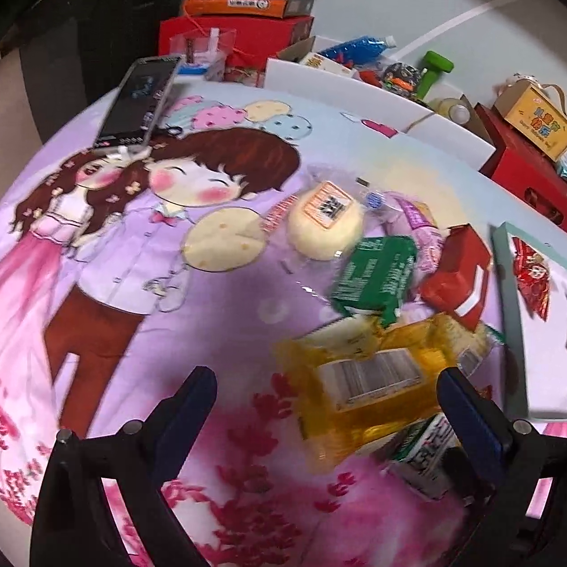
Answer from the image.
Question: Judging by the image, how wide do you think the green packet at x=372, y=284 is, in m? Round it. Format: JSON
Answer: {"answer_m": 0.04}

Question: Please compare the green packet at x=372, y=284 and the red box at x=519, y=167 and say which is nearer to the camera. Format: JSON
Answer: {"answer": "green packet"}

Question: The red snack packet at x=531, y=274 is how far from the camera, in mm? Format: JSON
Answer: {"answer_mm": 233}

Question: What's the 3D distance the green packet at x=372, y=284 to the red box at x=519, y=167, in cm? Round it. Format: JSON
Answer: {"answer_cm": 48}

